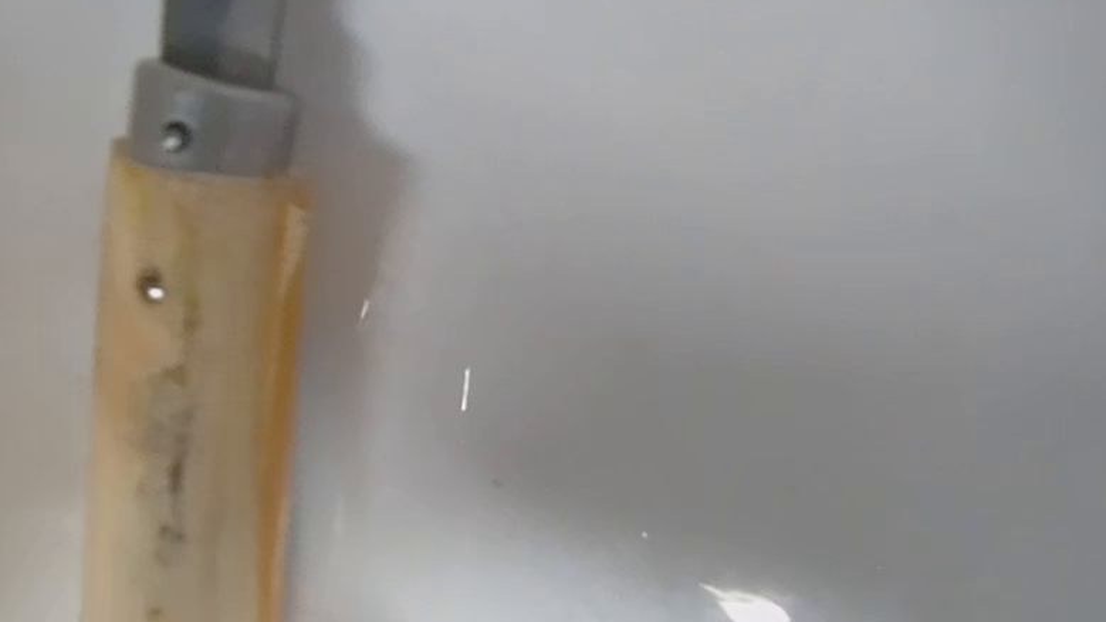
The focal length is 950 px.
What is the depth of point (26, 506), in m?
0.125
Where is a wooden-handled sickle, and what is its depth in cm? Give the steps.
Position in the image: (202, 208)
Opposite edges: (102, 254), (300, 276)
Apparent size = √((300 − 102)² + (276 − 254)²) = 199 px
Actual size ≈ 2.1 cm
Depth = focal length × actual size ÷ apparent size = 950 × 2.1 ÷ 199 = 10.0 cm
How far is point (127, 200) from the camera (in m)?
0.097
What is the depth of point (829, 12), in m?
0.095
